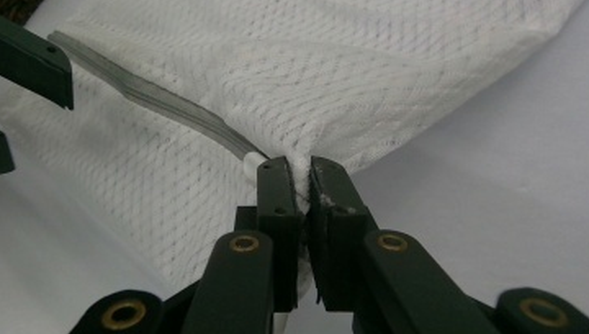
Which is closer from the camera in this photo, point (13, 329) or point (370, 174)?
point (370, 174)

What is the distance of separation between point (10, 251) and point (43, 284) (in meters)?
0.037

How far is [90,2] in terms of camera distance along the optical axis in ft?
0.852

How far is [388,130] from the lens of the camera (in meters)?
0.132

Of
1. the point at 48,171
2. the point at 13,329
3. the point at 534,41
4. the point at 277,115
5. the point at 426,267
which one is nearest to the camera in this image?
the point at 426,267

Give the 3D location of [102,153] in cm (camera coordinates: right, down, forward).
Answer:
(-10.7, -0.8, 19.3)

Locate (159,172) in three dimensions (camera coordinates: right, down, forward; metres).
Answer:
(-0.067, 0.003, 0.174)

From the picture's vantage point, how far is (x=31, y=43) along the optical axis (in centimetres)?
16.5

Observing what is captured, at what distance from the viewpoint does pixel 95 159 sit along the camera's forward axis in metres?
0.194

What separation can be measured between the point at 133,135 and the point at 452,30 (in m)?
0.164

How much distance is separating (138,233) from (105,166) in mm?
45

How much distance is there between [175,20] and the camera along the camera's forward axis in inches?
8.80

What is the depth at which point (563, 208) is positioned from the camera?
136mm

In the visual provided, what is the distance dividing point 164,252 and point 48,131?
0.116 meters

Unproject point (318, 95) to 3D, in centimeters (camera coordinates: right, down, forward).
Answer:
(0.9, -2.6, 13.4)

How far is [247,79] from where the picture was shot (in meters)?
0.156

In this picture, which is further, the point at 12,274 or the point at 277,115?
the point at 12,274

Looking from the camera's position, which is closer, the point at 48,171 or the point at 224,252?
the point at 224,252

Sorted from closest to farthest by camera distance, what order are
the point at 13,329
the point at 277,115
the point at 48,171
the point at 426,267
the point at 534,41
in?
the point at 426,267 → the point at 277,115 → the point at 534,41 → the point at 13,329 → the point at 48,171

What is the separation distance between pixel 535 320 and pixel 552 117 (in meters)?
0.123

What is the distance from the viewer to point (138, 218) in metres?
0.176

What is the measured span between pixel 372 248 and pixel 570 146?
120mm

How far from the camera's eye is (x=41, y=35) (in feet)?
0.889
